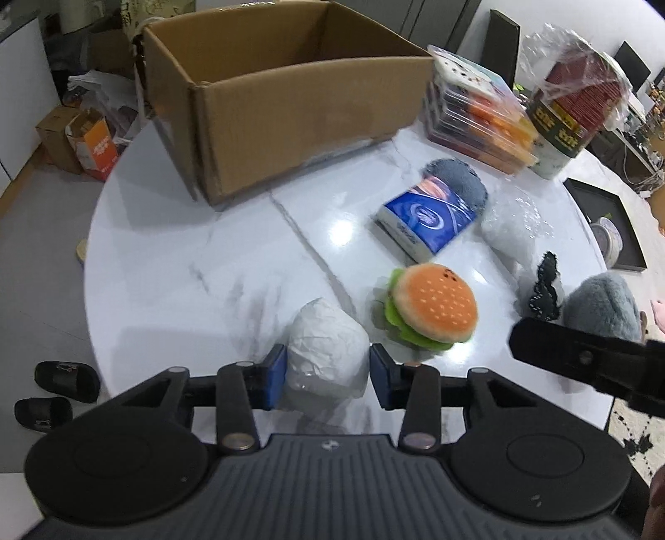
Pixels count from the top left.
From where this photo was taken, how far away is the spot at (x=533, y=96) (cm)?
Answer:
29.5 cm
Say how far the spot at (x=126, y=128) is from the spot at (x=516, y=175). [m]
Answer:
1.307 m
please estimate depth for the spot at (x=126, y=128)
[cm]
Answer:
94.0 cm
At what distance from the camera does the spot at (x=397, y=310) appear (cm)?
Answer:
17.6 cm
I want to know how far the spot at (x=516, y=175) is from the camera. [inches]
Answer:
12.7 in
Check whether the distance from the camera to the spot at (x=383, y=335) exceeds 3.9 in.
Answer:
yep
